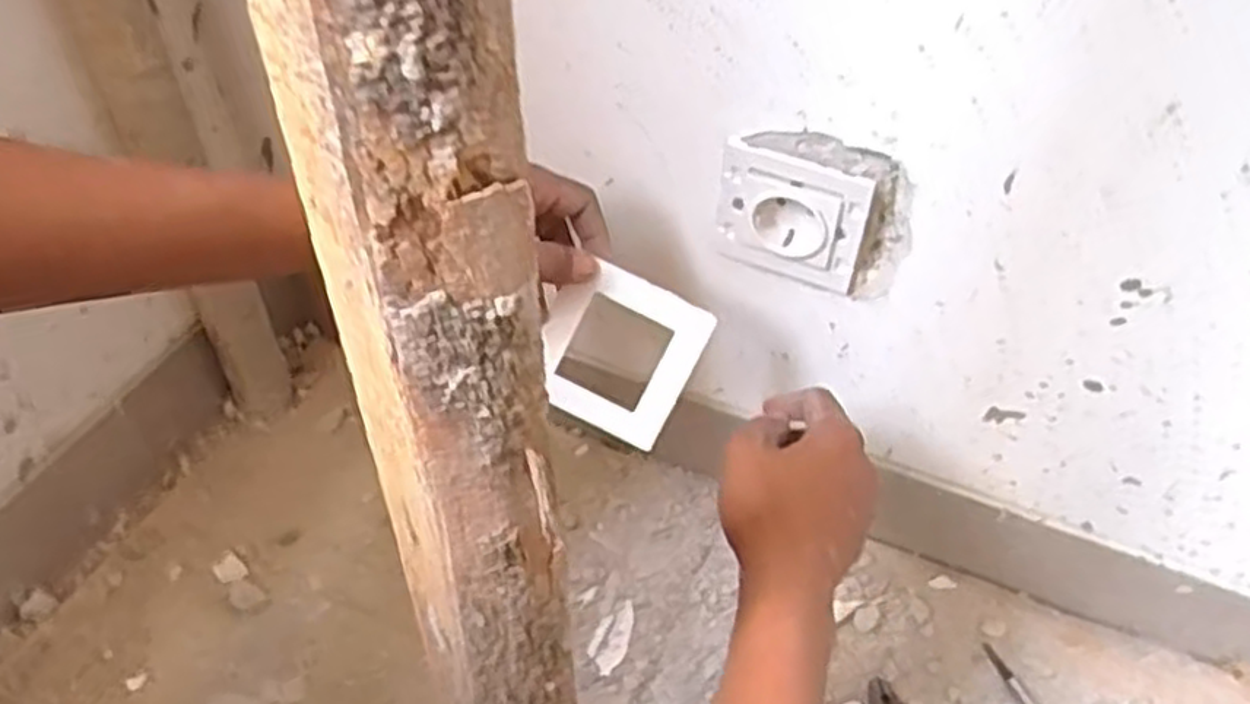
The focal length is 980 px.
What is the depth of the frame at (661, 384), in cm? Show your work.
Edge pixels: (548, 307), (691, 378)
Actual size ≈ 8.9 cm
Size in the image = sqrt((691 - 548)^2 + (378 - 307)^2) = 160 px
Depth = focal length * actual size / size in the image = 980 * 8.9 / 160 = 54.5 cm
